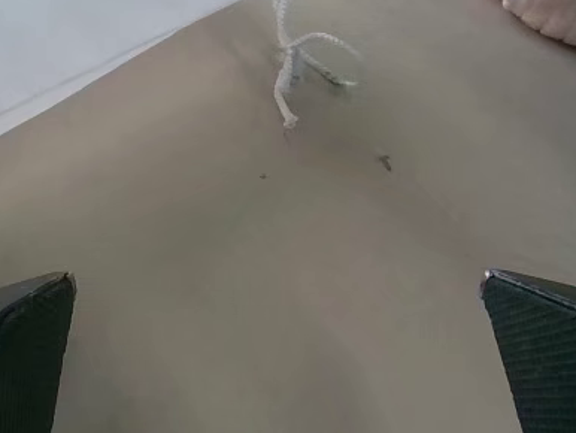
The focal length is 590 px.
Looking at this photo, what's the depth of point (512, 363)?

3.8 inches.

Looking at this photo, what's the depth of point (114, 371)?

5.1 inches.

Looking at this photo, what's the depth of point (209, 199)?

6.9 inches.

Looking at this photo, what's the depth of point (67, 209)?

6.1 inches.

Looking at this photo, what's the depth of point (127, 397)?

4.9 inches.

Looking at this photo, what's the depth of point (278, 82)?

9.0 inches.

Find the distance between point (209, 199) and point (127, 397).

2.7 inches.

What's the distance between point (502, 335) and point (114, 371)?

3.2 inches.

